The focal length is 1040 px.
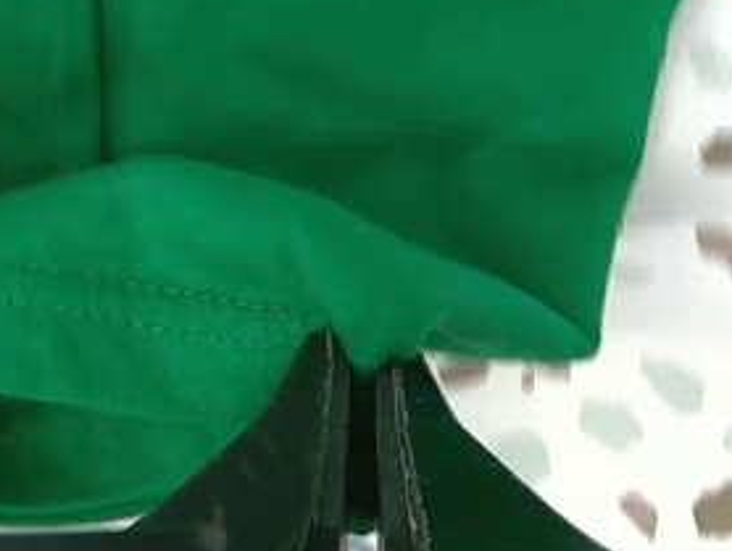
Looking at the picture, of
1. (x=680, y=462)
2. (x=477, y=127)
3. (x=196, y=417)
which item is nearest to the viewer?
(x=196, y=417)

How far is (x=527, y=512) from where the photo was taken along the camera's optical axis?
0.286 feet

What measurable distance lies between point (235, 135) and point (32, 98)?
0.05 metres

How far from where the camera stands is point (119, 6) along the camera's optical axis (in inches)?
8.47

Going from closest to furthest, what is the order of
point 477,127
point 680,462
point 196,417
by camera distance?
point 196,417 < point 477,127 < point 680,462

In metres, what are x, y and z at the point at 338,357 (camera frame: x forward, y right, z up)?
(0.134, -0.004, -0.010)

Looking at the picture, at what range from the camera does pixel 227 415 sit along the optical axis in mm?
154

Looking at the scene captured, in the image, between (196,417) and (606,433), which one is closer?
(196,417)

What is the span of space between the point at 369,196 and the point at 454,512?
0.14 meters

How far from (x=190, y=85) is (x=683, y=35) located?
100mm

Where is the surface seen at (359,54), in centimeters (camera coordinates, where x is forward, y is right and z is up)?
(20.8, -0.1, 4.5)

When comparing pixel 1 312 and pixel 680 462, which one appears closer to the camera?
pixel 1 312

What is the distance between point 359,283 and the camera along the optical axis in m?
0.14

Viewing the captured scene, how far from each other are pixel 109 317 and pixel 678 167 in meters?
0.12

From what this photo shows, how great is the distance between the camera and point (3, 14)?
0.22 m

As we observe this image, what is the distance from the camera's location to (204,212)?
15.5 centimetres

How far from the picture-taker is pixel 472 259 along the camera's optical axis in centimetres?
21.2

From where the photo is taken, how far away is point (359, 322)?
0.461 ft

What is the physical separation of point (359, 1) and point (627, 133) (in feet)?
0.20

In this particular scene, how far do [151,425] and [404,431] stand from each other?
3.03 inches

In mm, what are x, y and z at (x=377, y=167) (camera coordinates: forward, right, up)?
(214, 2, 22)

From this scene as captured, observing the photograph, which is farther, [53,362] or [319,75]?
[319,75]

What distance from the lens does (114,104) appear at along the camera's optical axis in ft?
0.73
